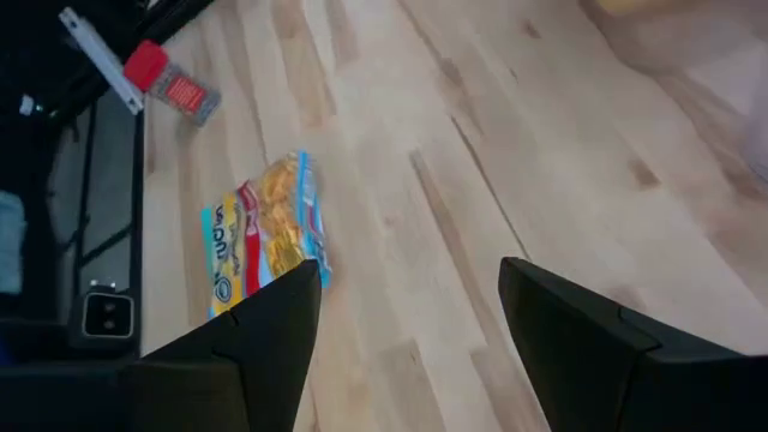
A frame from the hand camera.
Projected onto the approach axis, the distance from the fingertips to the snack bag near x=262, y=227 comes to 0.180m.
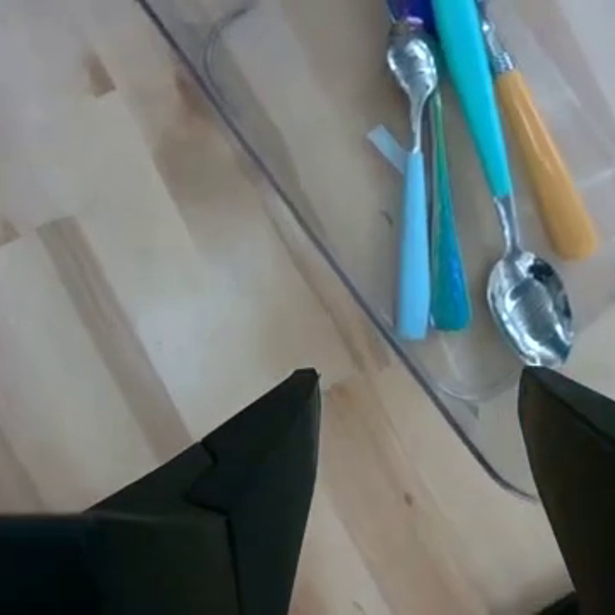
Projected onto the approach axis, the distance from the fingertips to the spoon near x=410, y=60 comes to 0.193m.
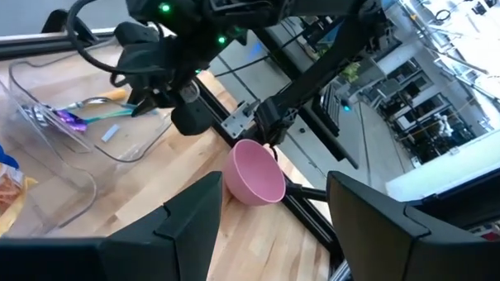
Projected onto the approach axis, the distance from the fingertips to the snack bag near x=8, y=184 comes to 0.119m.
